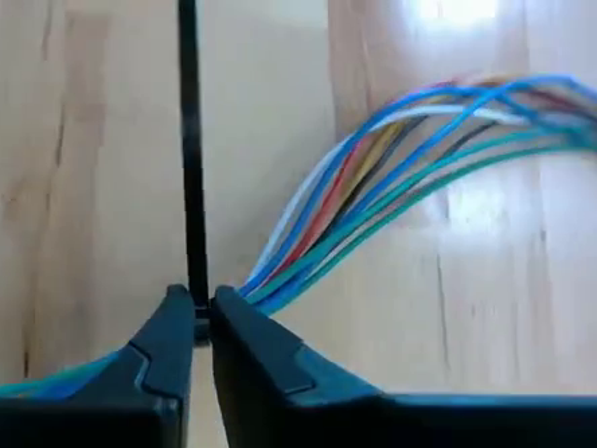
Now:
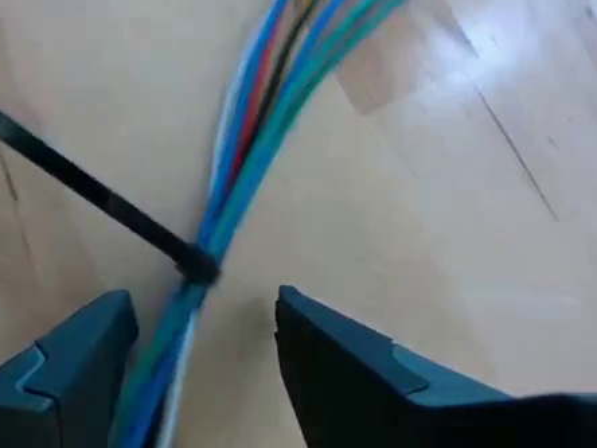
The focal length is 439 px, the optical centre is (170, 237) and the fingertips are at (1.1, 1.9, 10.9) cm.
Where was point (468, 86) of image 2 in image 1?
[432, 244]
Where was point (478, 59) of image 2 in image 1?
[448, 227]
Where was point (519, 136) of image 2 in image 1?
[451, 298]
